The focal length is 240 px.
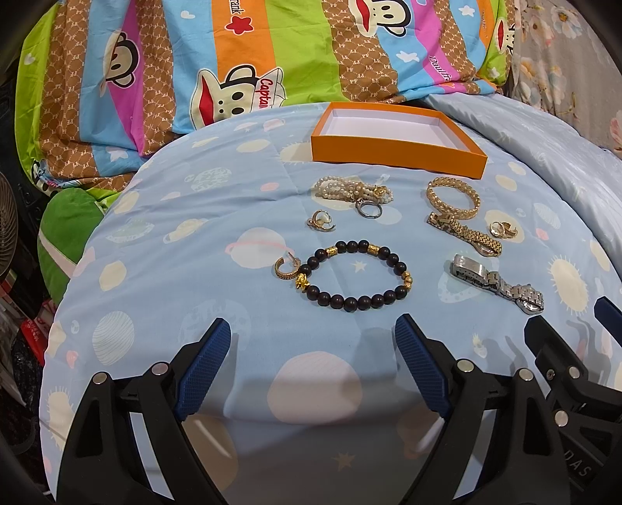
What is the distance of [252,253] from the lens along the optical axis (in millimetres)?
171

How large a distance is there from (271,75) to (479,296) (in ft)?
1.802

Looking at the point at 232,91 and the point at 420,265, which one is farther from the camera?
the point at 232,91

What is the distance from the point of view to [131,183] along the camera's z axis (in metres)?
0.293

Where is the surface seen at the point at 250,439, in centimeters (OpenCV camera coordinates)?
(-3.0, 9.4, 8.9)

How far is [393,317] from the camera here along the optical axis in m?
0.129

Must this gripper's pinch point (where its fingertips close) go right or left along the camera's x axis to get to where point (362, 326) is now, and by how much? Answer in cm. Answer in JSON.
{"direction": "right", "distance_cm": 3.0}

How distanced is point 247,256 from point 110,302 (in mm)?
131

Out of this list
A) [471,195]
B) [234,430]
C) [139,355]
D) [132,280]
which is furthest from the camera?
[471,195]

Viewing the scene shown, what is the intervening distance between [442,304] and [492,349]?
4.6cm

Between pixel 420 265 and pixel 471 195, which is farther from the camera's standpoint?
pixel 471 195

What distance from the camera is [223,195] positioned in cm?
22.8

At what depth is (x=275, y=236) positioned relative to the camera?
18.2 centimetres

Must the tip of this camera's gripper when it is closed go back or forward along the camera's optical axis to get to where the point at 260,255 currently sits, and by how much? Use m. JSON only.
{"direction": "forward", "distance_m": 0.040}

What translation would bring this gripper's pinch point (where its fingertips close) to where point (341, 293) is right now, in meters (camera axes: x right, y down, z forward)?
(0.019, -0.010, 0.013)

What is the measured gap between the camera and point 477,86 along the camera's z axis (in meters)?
0.497

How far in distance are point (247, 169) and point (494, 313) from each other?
27.7 cm

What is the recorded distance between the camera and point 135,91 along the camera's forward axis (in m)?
0.383

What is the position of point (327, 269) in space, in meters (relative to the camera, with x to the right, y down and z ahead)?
(0.011, 0.012, 0.157)

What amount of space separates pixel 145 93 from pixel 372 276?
2.211ft

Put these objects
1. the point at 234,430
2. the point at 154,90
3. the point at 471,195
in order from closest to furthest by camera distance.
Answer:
the point at 234,430 → the point at 471,195 → the point at 154,90

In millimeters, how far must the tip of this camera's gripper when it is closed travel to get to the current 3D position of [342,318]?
19

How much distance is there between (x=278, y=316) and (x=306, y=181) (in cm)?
14.4

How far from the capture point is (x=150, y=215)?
0.221 m

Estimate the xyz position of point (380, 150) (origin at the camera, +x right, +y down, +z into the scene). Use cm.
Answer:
(7.4, -10.9, 23.2)

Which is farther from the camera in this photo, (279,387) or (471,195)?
(471,195)

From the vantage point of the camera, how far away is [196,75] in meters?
0.371
